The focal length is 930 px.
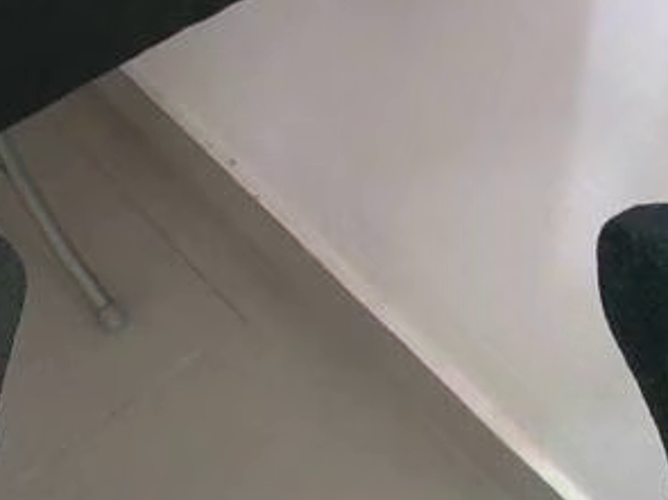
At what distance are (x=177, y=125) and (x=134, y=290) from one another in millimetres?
187

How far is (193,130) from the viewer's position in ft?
3.192

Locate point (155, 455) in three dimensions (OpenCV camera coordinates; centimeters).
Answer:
(-16.5, 18.9, 85.6)

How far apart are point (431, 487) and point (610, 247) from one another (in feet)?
2.749

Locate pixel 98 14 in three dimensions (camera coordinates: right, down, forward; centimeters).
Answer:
(-8.3, -8.2, 30.9)

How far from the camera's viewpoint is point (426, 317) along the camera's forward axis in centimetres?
91.9

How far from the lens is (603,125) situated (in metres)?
0.655

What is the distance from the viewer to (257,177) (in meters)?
0.958

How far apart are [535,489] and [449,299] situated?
19.6 cm

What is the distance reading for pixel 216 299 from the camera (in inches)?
36.73

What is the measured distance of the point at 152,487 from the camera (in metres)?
0.847

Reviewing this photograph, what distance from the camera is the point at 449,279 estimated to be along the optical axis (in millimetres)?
871

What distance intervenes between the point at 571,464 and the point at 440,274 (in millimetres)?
223

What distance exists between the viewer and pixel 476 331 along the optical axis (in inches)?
34.88

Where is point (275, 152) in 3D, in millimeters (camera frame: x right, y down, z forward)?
(-59, -98, 919)

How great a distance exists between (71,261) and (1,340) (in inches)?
32.20

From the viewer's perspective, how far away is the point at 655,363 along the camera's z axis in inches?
3.66
